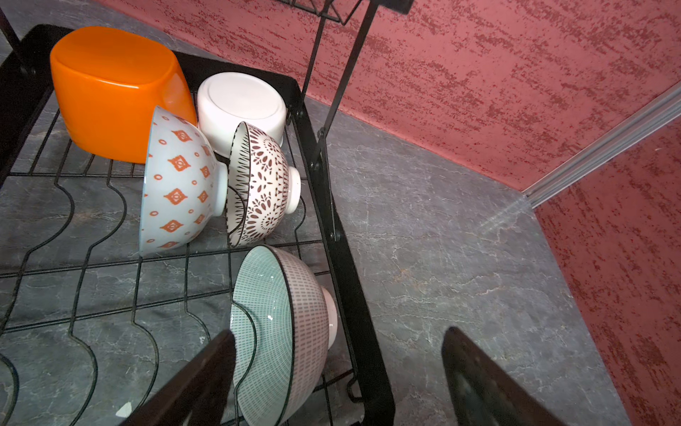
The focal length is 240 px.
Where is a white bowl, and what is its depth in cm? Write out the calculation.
Location: (235, 98)
Edge pixels: (199, 121), (283, 101)
Apparent span = sqrt((283 - 199)^2 + (121 - 101)^2) = 86 px
Physical span: about 10.1 cm
Depth = focal length * physical span / apparent span = 240 * 10.1 / 86 = 28.2 cm
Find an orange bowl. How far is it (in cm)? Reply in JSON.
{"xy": [117, 73], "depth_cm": 20.9}
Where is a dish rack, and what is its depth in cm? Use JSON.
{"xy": [93, 305], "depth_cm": 20.0}
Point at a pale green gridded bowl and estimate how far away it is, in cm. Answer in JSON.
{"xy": [268, 386], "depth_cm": 18.1}
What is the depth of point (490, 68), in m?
0.428
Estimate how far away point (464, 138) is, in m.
0.535
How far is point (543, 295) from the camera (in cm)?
40.6
